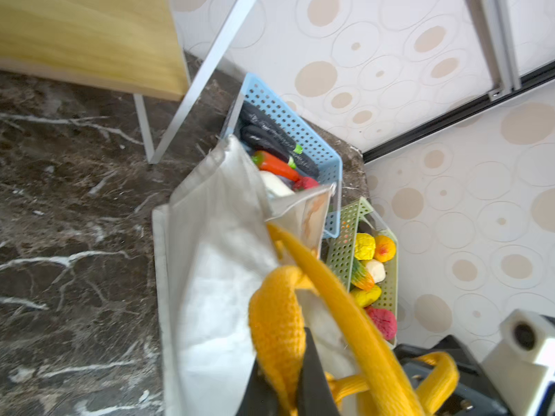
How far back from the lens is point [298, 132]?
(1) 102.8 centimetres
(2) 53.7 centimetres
(2) 53.7 centimetres
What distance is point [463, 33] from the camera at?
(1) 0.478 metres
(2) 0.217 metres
(1) 0.478 metres
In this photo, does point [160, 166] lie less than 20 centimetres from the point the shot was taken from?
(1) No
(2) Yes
(1) No
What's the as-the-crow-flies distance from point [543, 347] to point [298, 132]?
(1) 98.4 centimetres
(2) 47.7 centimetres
(2) 47.7 centimetres
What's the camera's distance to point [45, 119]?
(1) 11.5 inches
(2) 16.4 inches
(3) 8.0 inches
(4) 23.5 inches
(1) 11.5 inches
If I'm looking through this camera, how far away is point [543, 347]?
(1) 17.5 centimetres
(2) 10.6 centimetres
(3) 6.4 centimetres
(1) 17.5 centimetres
